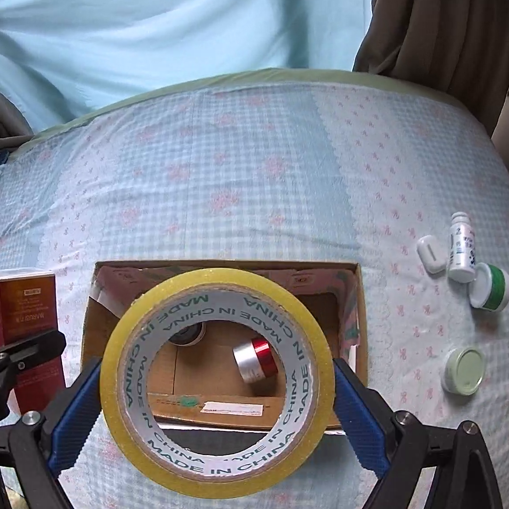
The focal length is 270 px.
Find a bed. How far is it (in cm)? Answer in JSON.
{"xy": [216, 171], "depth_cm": 42.8}
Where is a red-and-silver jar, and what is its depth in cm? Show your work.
Position in the image: (257, 360)
Edge pixels: (248, 342), (262, 380)
Size in pixels = √((262 − 248)² + (380 − 342)²) = 40 px
Physical size ≈ 4.7 cm
Distance from the camera = focal length × physical size / size in pixels = 270 × 4.7 / 40 = 31.7 cm
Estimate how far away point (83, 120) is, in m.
0.587
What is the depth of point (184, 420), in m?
0.241
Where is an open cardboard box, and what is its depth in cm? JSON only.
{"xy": [358, 311], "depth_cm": 23.9}
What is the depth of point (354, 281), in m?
0.252
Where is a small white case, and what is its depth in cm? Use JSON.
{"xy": [431, 254], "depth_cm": 29.6}
